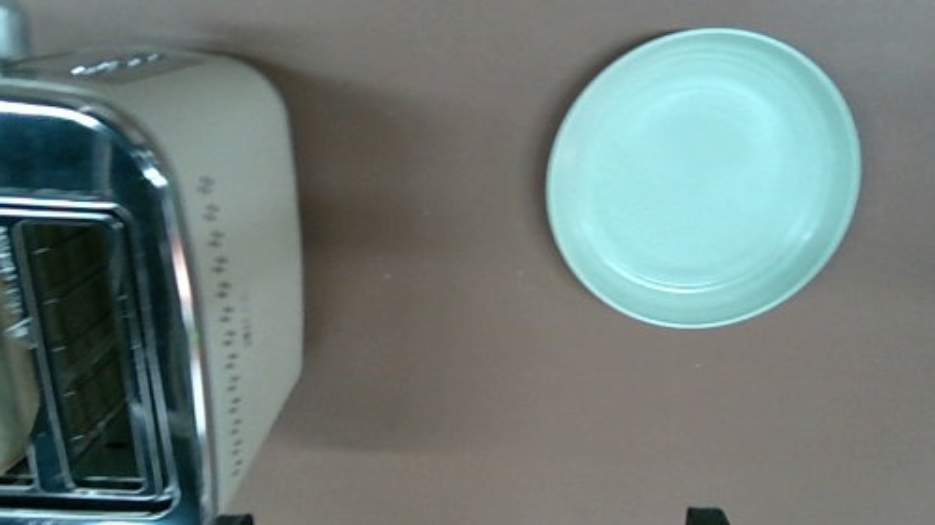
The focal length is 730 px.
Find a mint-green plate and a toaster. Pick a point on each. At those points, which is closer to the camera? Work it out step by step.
Mint-green plate: pixel (705, 178), depth ≈ 47.9 cm
Toaster: pixel (115, 184), depth ≈ 29.7 cm
Depths: 29.7 < 47.9
Closer to the camera: toaster
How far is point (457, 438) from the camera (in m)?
0.559
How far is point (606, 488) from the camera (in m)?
0.577
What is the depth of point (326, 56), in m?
0.456
